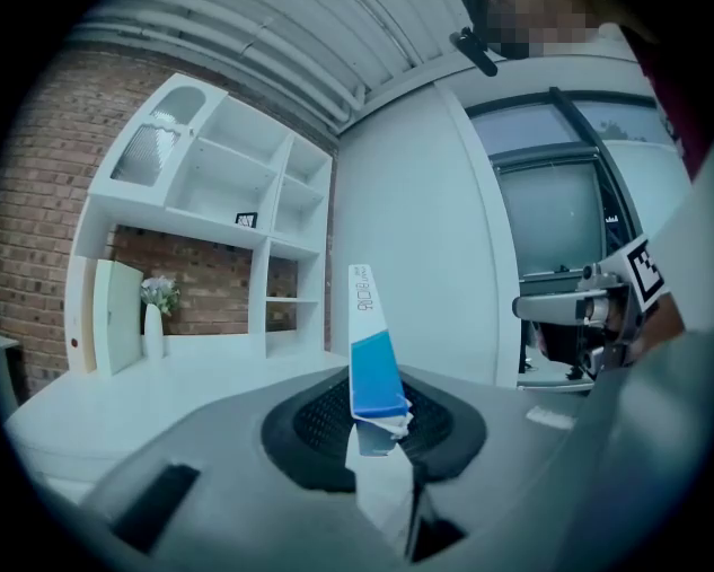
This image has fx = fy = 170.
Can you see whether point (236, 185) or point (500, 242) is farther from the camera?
point (236, 185)

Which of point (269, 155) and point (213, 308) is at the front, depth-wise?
point (213, 308)

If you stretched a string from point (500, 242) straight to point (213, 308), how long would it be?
133.7 centimetres

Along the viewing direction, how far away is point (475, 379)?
62.3 centimetres

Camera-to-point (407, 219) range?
91.3 centimetres

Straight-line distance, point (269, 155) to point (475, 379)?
162.9 centimetres

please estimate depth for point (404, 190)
93.5 centimetres

